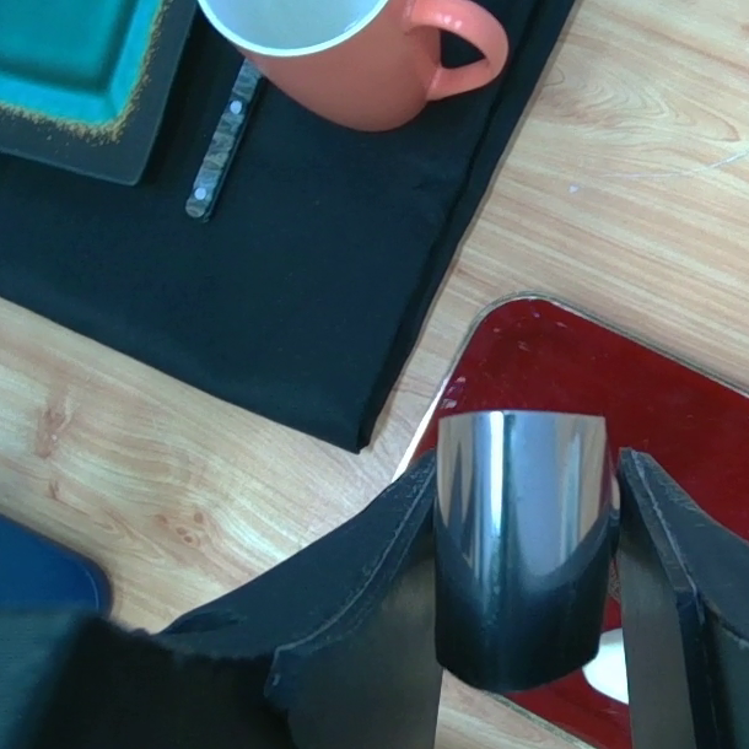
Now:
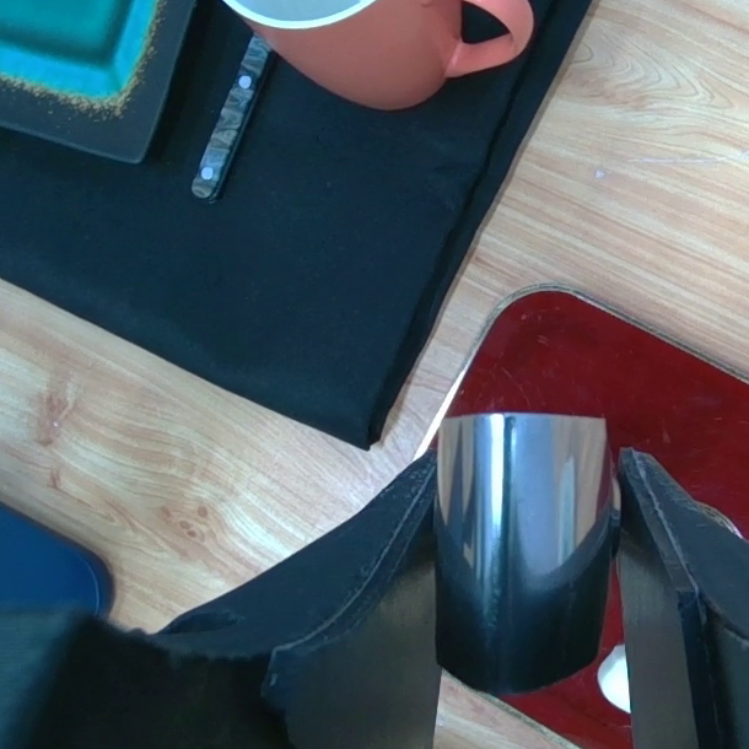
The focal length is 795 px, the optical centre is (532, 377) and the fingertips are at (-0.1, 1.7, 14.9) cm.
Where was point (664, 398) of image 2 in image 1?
[639, 398]
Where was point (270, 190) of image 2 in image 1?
[261, 209]
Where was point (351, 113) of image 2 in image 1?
[338, 135]
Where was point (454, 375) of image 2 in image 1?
[439, 381]
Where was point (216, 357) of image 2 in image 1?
[211, 369]
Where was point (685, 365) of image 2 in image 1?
[658, 366]
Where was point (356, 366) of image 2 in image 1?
[346, 374]
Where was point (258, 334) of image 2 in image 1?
[250, 346]
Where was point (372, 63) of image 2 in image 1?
[357, 87]
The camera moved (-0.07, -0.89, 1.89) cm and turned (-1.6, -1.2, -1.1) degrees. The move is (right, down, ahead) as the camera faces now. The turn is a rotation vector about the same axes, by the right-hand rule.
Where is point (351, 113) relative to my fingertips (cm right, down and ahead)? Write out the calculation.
In image 1: (338, 135)
Lens distortion: small
Without the rotation = (338, 135) rotated by (1.6, 1.2, 1.1) degrees = (359, 108)
Parallax in x = 359 - 351 = 8 px, too small to triangulate
Estimated depth ≈ 36.3 cm
Right of the camera = (x - centre x) · depth / focal length = (351 - 532) · 36.3 / 795 = -8.3 cm
Down from the camera = (y - centre y) · depth / focal length = (113 - 377) · 36.3 / 795 = -12.1 cm
From the fingertips = (right, down, depth) - fingertips = (-8.3, -12.1, 36.3) - (-0.1, 1.7, 14.9) = (-8.2, -13.8, 21.4) cm
Between the fingers? no
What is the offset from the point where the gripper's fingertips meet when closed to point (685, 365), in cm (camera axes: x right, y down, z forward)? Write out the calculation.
In image 1: (658, 366)
Lens distortion: small
Without the rotation = (658, 366) rotated by (1.6, 1.2, 1.1) degrees = (676, 346)
Parallax in y = 346 - 365 = -19 px
Pixels from centre = 346 - 377 = -31 px
Depth = (focal length · move down - pixels from centre · move ahead) / parallax = (795 · (-0.89) - (-31) · 1.89) / (-19) = (-707.55 - (-58.59)) / (-19) = -648.96 / (-19) = 34.2 cm
Right of the camera = (x - centre x) · depth / focal length = (685 - 532) · 34.2 / 795 = 6.6 cm
Down from the camera = (y - centre y) · depth / focal length = (365 - 377) · 34.2 / 795 = -0.5 cm
From the fingertips = (right, down, depth) - fingertips = (6.6, -0.5, 34.2) - (-0.1, 1.7, 14.9) = (6.7, -2.2, 19.3) cm
Between the fingers? no
